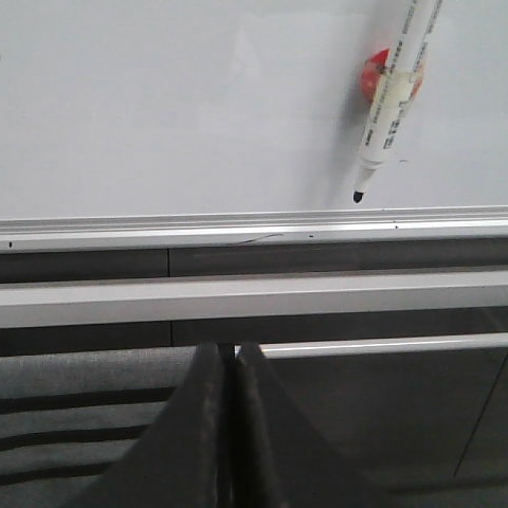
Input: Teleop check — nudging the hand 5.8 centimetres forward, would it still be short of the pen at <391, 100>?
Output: yes
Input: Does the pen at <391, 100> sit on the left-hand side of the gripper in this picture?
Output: no
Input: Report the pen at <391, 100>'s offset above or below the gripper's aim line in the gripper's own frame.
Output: 4.5 centimetres up
